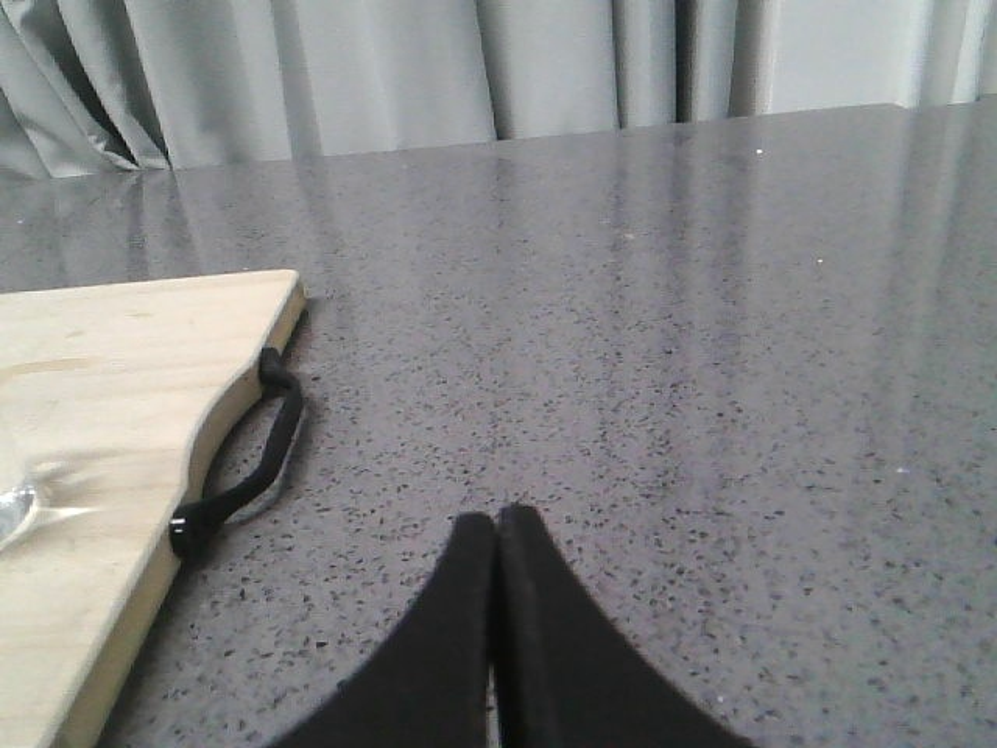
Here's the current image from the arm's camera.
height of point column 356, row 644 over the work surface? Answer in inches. Relative to the work surface, the height of point column 356, row 644 is 0.0 in.
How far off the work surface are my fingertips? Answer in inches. To bring its tips level with the work surface, the hand must descend 2.7 in.
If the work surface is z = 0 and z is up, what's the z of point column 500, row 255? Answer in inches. Point column 500, row 255 is 0.0 in above the work surface.
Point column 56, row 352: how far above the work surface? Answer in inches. Point column 56, row 352 is 0.7 in above the work surface.
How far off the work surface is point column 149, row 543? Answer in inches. Relative to the work surface, the height of point column 149, row 543 is 0.7 in.
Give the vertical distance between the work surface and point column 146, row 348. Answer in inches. Measured up from the work surface, point column 146, row 348 is at 0.7 in.
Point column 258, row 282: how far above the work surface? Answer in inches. Measured up from the work surface, point column 258, row 282 is at 0.7 in.
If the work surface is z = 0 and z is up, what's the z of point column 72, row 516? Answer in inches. Point column 72, row 516 is 0.7 in above the work surface.
